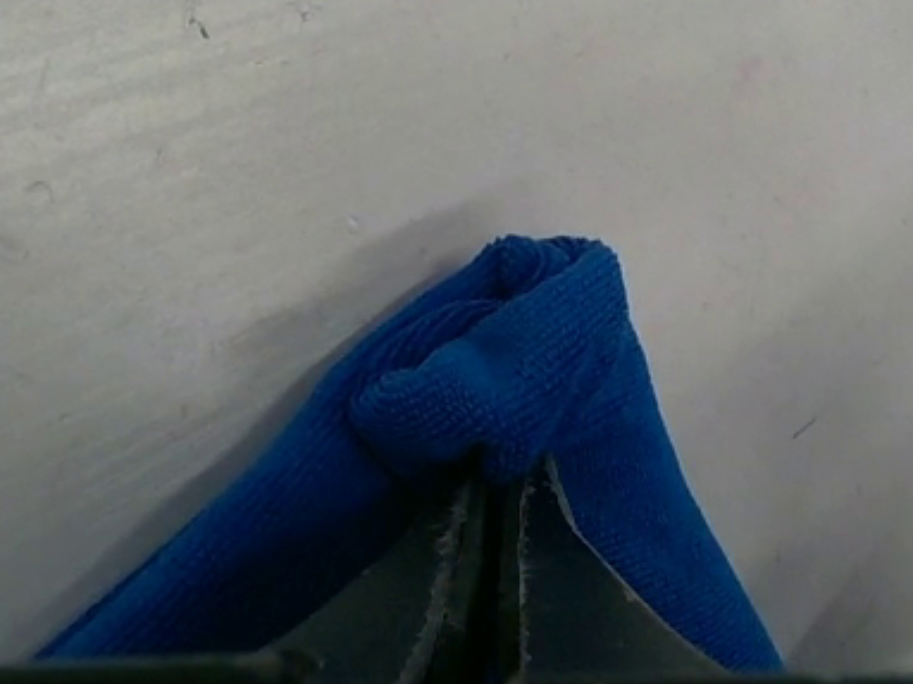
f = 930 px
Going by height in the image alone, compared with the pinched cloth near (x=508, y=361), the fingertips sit lower.
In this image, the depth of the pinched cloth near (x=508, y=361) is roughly 136 mm.
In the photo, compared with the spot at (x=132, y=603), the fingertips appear higher.
